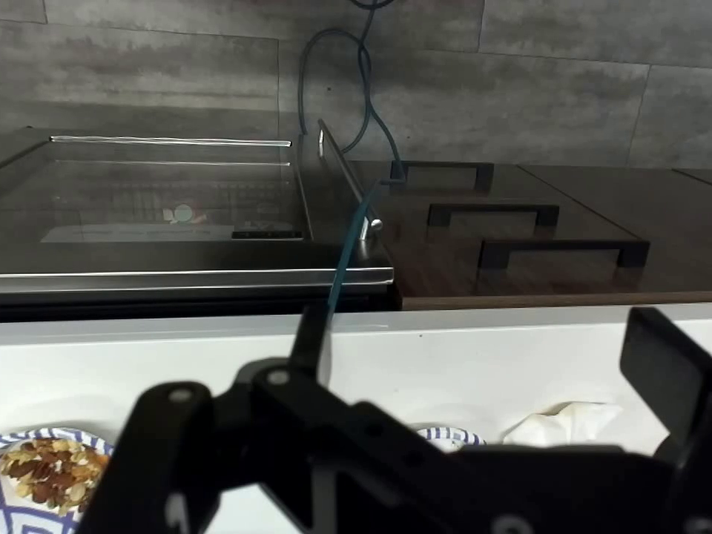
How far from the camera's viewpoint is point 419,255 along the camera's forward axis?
680mm

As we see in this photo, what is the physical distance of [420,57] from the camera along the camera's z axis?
1282 millimetres

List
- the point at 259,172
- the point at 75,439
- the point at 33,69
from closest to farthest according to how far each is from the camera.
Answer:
the point at 75,439
the point at 259,172
the point at 33,69

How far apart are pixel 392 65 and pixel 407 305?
88.3 centimetres

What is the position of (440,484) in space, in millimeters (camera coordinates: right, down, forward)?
(12, 31, 76)

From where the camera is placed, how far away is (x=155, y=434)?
0.097 metres

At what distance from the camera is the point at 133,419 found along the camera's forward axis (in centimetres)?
10.2

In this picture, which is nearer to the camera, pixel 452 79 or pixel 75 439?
pixel 75 439

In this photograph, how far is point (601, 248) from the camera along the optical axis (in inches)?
27.96

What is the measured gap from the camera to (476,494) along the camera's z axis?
0.241ft

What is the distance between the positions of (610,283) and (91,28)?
3.722ft

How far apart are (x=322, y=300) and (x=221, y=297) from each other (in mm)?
100

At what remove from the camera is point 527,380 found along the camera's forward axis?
57.2cm

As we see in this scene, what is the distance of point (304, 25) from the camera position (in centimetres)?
121.1

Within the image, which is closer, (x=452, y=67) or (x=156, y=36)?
(x=156, y=36)

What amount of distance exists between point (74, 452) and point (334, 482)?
1.655 ft

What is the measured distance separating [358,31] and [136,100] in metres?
0.521

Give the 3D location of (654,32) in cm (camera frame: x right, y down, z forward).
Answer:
(74.2, -58.4, 133.4)

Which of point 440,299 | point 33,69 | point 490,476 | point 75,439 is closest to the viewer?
point 490,476

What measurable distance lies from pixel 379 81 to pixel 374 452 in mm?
1296

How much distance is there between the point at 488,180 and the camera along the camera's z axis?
3.680ft

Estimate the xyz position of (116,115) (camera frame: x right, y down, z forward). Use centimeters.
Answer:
(-53.7, -34.1, 124.3)
